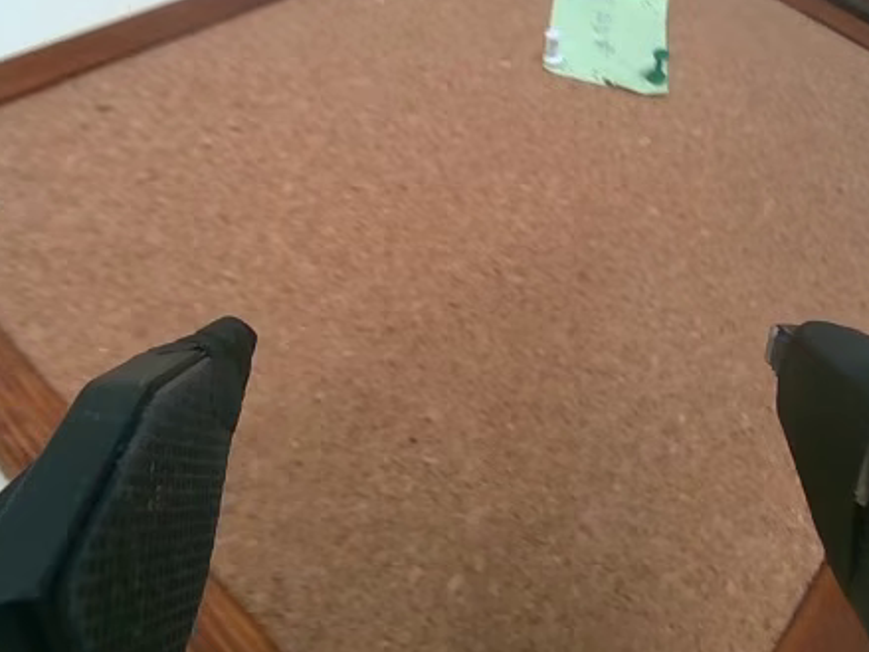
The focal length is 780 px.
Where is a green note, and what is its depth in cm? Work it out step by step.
Pixel: (612, 30)
Endpoints: (550, 24), (665, 44)
Size in the image = sqrt((665 - 550)^2 + (44 - 24)^2) = 117 px
True size: about 5.0 cm
Distance from the camera = focal length * true size / size in the image = 780 * 5.0 / 117 = 33.3 cm
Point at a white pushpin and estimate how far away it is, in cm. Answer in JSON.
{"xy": [551, 36], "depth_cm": 31.0}
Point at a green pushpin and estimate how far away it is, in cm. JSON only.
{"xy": [656, 76], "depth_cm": 30.8}
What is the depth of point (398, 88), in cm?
27.6
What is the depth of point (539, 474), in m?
0.189
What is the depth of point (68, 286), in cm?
20.0
